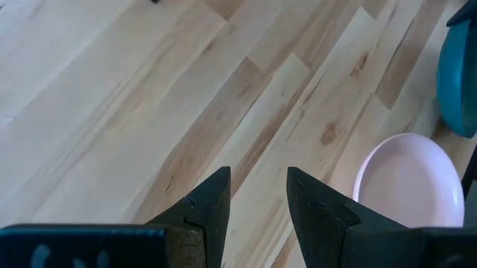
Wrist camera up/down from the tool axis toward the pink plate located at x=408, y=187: Down
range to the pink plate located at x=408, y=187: 36.1 cm
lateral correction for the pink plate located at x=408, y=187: 24.3 cm to the right
